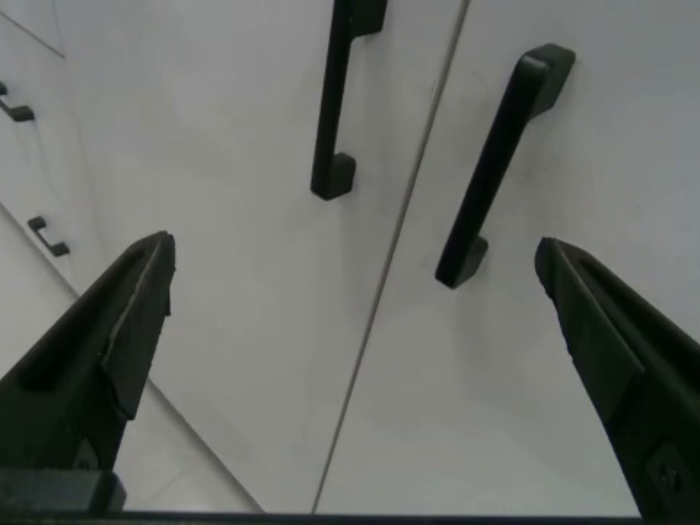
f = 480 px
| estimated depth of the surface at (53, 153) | 57.8 centimetres |
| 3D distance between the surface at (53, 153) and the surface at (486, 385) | 58.5 centimetres |
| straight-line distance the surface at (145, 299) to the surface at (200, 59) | 25.1 centimetres |
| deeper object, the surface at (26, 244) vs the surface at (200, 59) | the surface at (26, 244) |
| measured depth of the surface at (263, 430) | 45.7 centimetres |
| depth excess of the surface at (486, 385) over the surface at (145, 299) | 15.0 centimetres |
